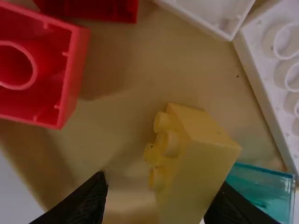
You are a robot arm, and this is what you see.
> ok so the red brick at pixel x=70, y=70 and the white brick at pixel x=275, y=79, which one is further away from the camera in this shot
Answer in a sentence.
That's the white brick.
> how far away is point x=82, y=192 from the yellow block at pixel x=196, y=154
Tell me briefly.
Straight line: 4.5 cm.
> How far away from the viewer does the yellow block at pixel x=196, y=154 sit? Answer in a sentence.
It's roughly 6.0 cm from the lens.
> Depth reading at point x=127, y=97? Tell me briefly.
Estimated at 7.9 cm.
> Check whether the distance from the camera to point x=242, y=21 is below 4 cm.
no
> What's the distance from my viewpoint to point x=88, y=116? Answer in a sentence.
It's about 8.0 cm away.
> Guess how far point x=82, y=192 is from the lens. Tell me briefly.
Somewhere near 6.9 cm.
